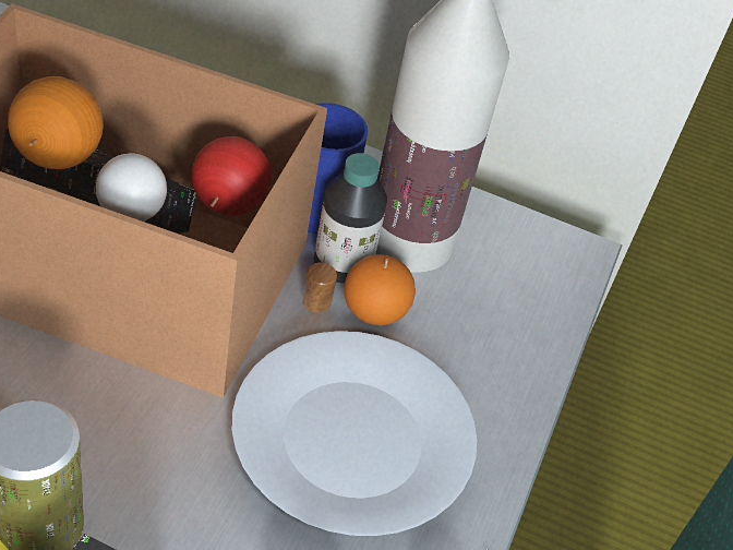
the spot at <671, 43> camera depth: 1102 mm
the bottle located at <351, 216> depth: 1026 mm
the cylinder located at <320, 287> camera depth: 1033 mm
